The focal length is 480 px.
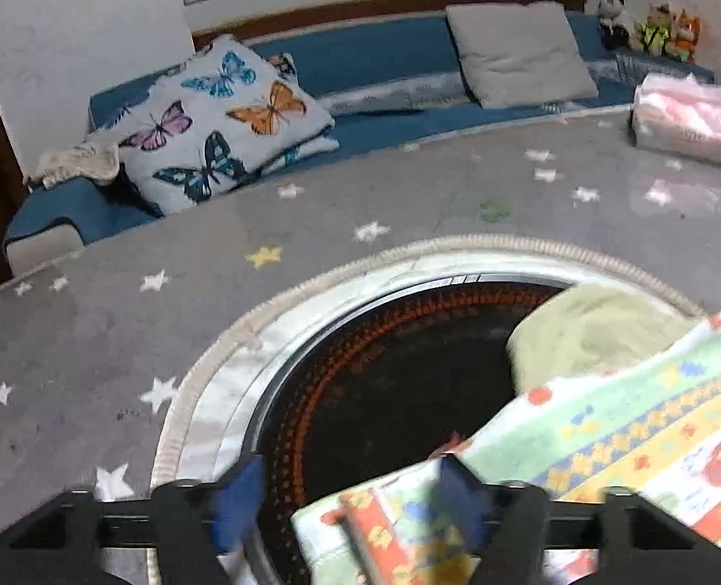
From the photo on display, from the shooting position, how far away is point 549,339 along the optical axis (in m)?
0.215

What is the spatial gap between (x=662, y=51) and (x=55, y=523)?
249.1cm

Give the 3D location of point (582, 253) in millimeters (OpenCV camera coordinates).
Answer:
(141, -28, 285)

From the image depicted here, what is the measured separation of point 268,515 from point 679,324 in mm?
215

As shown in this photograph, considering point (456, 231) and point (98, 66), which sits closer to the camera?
point (456, 231)

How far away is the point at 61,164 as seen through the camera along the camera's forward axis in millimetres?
1119

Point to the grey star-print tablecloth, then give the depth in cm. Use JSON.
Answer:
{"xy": [22, 358], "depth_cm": 27.6}

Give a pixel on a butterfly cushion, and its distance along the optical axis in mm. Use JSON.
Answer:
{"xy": [223, 125], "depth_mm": 1277}

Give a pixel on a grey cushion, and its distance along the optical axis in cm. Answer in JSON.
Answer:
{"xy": [521, 53], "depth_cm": 168.7}

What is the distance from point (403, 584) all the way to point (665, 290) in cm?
22.5

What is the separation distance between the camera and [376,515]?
0.147 metres

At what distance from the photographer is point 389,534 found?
5.53 inches

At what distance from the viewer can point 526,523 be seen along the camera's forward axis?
83mm

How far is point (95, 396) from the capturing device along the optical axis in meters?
0.235

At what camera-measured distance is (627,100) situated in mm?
1697

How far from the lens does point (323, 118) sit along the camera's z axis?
4.663 ft

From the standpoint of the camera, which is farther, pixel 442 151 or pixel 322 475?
pixel 442 151

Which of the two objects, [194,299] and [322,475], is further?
[194,299]

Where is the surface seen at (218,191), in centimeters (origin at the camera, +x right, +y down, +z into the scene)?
(-38.2, -27.9, 125.0)

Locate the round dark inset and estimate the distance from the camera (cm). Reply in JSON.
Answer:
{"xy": [385, 370], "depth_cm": 23.1}

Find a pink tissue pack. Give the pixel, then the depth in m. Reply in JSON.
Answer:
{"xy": [683, 125], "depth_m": 0.397}

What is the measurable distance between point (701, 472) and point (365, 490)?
125 mm
